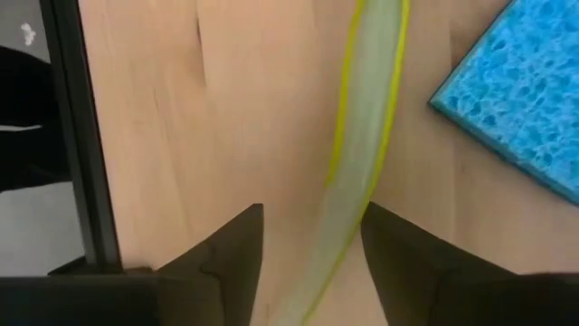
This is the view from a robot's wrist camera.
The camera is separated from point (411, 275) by 72 mm.
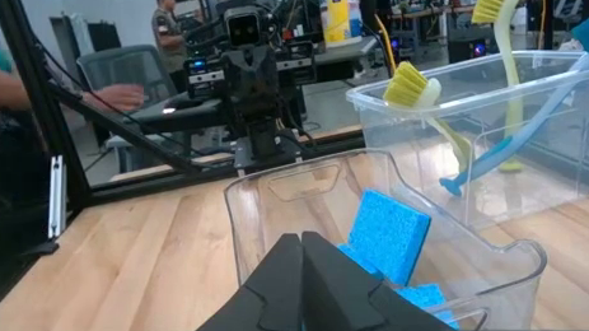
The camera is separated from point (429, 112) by 383 mm.
